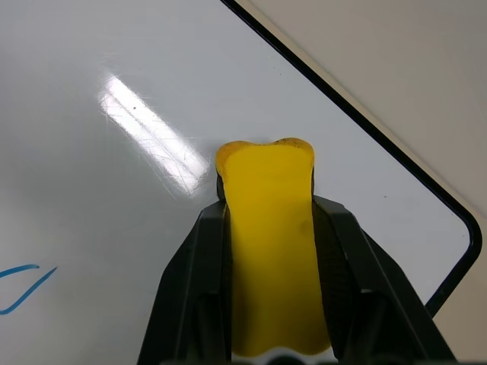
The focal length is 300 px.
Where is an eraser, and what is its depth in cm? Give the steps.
Pixel: (270, 258)
Opposite edges: (264, 144), (281, 348)
Apparent size = √((281 − 264)² + (348 − 144)²) = 205 px
Real size ≈ 6.1 cm
Distance = focal length × real size / apparent size = 300 × 6.1 / 205 = 8.9 cm
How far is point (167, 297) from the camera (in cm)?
6.2
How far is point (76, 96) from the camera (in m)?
0.127
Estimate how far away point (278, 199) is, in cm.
9.3
